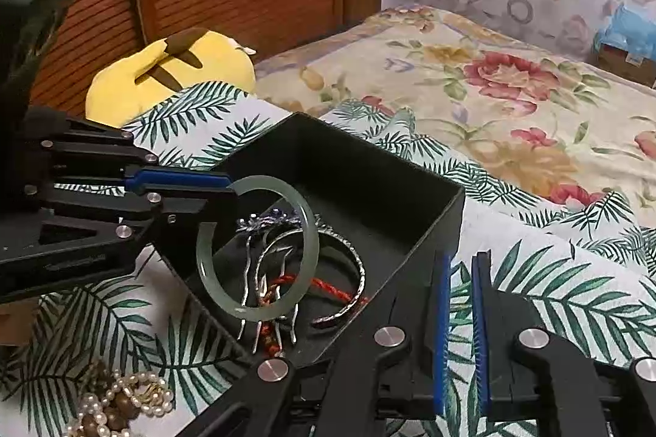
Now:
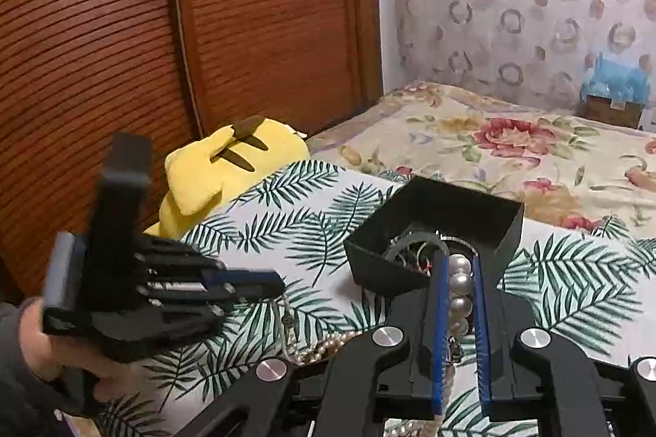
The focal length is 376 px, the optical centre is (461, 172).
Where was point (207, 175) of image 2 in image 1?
[124, 101]
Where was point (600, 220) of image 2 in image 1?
[600, 192]
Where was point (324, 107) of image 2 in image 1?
[297, 23]
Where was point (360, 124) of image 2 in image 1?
[332, 44]
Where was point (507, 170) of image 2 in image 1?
[495, 114]
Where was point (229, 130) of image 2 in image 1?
[162, 44]
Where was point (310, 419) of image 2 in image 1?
on the gripper
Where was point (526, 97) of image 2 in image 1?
[534, 37]
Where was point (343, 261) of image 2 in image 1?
hidden
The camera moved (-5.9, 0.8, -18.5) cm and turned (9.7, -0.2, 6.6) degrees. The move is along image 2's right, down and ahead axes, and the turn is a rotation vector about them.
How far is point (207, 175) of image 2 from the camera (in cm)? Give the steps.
In image 1: (124, 101)
Lens distortion: too large to triangulate
Depth ≈ 62.8 cm
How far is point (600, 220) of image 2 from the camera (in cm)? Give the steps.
In image 1: (600, 192)
Lens distortion: too large to triangulate
Depth ≈ 87.8 cm
